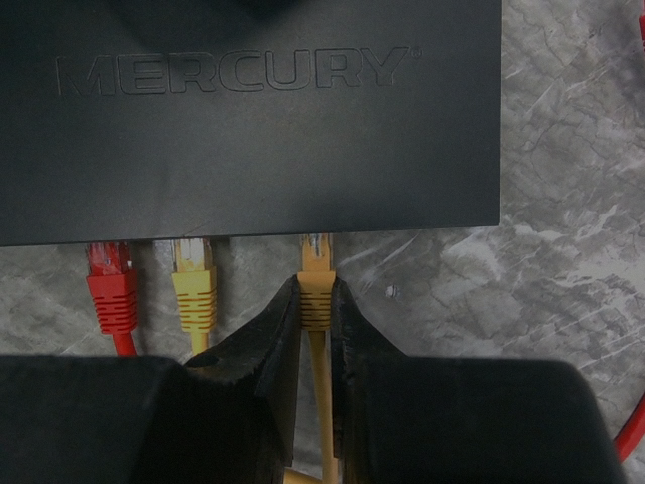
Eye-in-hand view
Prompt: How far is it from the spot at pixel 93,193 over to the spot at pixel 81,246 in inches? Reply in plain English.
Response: Approximately 1.4 inches.

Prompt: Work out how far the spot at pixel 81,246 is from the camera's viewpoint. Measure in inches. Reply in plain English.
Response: Around 5.8 inches.

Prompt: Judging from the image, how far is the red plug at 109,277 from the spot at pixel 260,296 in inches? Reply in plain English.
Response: It comes to 2.1 inches.

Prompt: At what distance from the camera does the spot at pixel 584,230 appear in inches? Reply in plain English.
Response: Approximately 6.0 inches.

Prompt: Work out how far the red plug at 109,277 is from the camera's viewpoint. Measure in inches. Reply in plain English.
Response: Estimated at 5.3 inches.

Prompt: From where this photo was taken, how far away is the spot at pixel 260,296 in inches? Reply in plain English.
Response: Roughly 6.0 inches from the viewpoint.

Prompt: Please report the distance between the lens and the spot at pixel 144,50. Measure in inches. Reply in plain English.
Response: Its depth is about 4.7 inches.

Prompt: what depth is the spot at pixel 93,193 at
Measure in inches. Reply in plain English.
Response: I'd say 4.8 inches.

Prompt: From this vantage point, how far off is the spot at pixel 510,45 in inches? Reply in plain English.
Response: It's roughly 5.7 inches from the lens.

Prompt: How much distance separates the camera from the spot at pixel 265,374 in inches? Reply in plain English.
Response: 2.9 inches, roughly.

